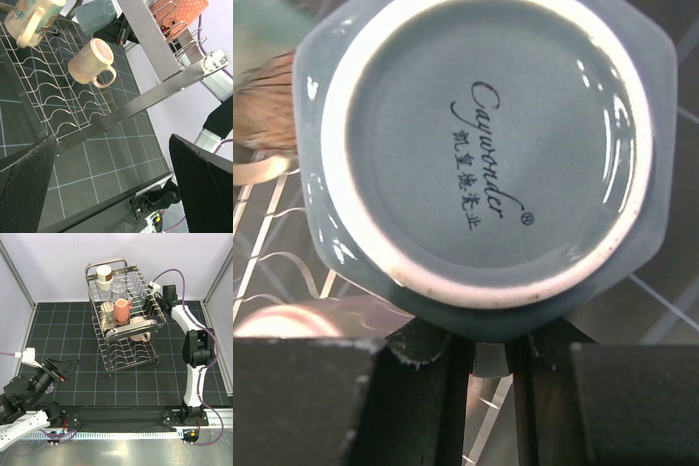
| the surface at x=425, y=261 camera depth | 77 mm |
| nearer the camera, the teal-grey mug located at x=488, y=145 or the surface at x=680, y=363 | the surface at x=680, y=363 |
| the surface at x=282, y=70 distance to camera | 194 mm |
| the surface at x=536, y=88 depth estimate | 77 mm |
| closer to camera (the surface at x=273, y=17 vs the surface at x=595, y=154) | the surface at x=595, y=154 |
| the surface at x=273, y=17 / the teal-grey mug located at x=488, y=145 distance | 170 mm |
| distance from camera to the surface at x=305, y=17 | 205 mm |
